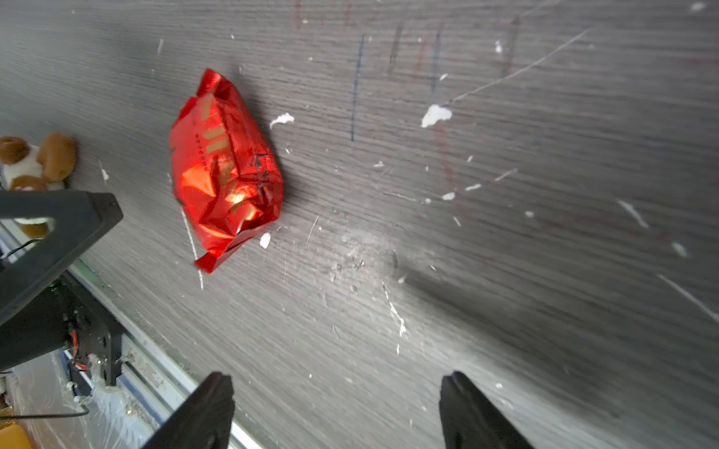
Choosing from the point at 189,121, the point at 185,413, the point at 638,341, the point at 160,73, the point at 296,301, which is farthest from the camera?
the point at 160,73

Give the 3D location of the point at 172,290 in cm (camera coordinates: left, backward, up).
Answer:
(14.3, -23.4, -4.6)

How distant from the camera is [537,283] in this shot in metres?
0.11

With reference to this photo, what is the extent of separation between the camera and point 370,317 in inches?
5.75

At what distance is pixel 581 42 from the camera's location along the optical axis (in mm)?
91

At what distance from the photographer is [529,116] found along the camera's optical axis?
101 mm

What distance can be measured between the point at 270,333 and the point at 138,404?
202 mm

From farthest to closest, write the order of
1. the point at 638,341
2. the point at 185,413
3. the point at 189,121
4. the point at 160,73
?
the point at 160,73
the point at 189,121
the point at 638,341
the point at 185,413

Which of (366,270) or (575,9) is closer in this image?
(575,9)

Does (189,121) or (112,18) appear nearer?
(189,121)

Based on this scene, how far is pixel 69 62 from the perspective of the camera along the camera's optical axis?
25.7 cm

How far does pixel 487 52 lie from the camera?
0.10 m

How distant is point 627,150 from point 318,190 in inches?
4.37

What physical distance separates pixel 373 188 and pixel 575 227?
71mm

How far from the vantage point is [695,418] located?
3.78 inches

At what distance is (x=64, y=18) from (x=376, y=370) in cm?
35.9

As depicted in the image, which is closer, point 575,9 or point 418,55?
point 575,9

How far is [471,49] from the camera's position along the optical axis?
10.5cm

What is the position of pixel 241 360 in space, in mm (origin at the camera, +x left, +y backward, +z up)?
(77, -204, -82)

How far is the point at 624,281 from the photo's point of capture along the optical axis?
0.321 feet

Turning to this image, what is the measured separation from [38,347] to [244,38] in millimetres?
346

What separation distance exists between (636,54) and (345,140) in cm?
9.6

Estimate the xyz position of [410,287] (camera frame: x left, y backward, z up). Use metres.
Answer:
(-0.021, -0.133, -0.024)
